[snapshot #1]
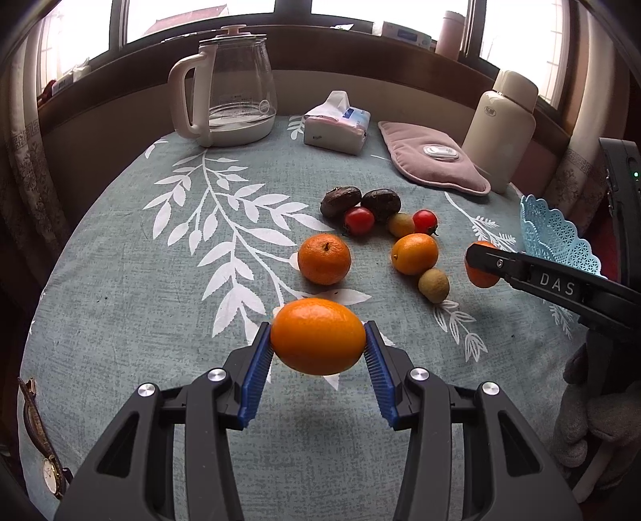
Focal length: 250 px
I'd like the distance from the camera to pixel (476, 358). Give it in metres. approximately 0.158 meters
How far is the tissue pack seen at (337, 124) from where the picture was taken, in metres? approximately 0.325 meters
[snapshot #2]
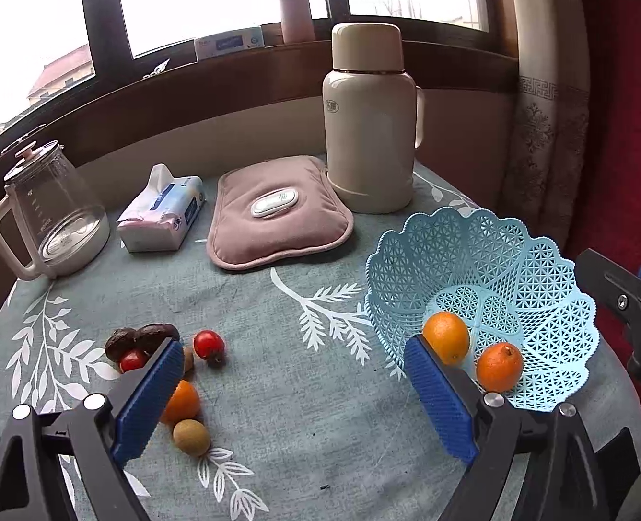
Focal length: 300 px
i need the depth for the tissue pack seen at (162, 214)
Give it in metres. approximately 0.335 meters
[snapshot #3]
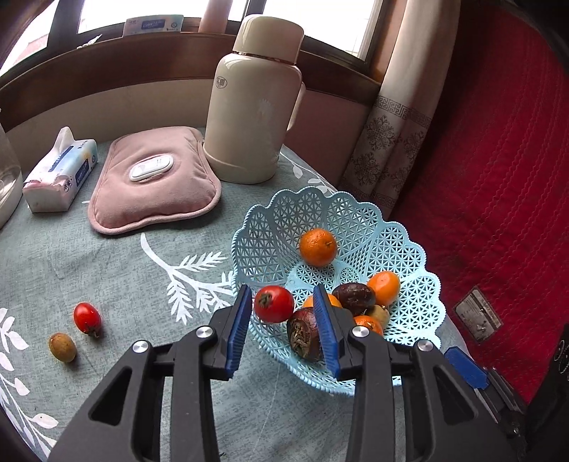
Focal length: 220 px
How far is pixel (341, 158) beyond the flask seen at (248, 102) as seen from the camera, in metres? approximately 0.628 meters
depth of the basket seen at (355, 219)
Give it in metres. approximately 0.259 meters
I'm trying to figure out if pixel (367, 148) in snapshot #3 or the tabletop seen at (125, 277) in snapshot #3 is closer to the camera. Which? the tabletop seen at (125, 277) in snapshot #3
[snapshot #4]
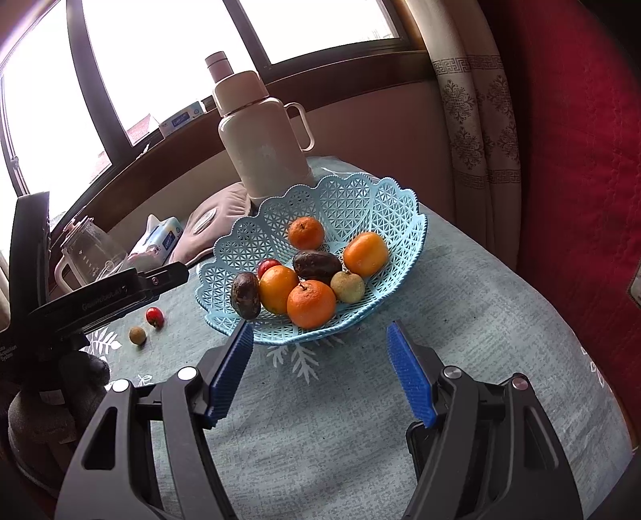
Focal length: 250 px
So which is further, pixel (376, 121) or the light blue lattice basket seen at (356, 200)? pixel (376, 121)
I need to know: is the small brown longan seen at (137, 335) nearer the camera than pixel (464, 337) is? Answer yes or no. no
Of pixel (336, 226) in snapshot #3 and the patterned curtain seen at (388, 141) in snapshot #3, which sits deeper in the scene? the patterned curtain seen at (388, 141) in snapshot #3
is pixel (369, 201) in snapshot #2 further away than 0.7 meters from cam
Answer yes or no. no
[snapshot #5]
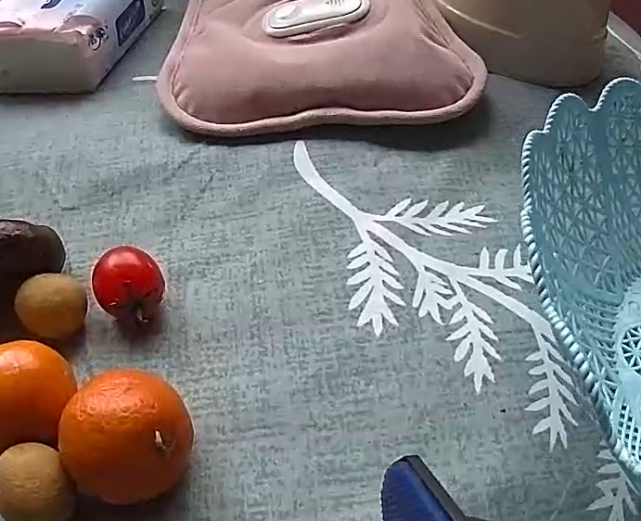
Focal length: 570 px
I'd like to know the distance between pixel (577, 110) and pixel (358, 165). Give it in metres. approximately 0.101 meters
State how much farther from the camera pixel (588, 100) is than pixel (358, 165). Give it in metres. approximately 0.058 meters
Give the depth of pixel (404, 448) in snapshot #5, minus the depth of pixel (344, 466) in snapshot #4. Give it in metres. 0.063 meters
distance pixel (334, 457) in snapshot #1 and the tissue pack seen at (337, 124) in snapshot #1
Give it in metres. approximately 0.385 meters
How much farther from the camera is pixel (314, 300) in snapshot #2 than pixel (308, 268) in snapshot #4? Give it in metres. 0.068 meters
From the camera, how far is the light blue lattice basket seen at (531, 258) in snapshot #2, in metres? approximately 0.248 meters
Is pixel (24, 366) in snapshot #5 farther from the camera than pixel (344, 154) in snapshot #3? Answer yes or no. no
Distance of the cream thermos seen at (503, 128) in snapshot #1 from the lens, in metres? approximately 0.289 meters
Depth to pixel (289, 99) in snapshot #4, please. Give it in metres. approximately 0.539 meters
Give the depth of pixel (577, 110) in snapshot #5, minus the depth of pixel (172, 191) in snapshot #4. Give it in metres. -0.355 meters
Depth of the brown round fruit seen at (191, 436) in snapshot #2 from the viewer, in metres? approximately 0.164 meters
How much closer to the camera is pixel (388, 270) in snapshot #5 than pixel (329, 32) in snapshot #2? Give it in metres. 0.297 meters
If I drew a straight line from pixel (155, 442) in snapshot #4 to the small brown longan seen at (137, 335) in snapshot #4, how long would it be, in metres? approximately 0.159 meters
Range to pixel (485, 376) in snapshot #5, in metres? approximately 0.187 meters
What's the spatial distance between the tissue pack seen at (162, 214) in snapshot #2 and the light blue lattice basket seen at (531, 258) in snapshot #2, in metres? approximately 0.432 meters
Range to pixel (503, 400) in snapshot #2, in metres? approximately 0.069 meters
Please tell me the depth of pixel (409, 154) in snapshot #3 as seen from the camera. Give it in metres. approximately 0.737 meters
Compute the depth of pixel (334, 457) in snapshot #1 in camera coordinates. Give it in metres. approximately 0.109 meters
